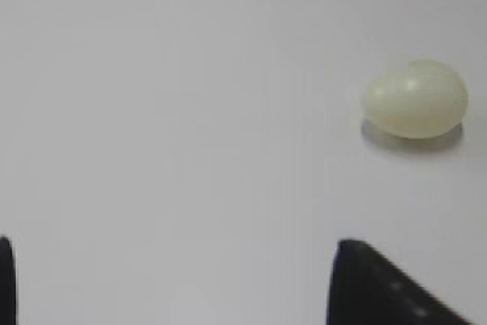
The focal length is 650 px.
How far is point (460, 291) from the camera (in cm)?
32.2
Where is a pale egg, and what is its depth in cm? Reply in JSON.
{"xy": [413, 100], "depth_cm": 34.8}
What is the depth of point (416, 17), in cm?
43.8
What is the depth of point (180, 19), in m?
0.459
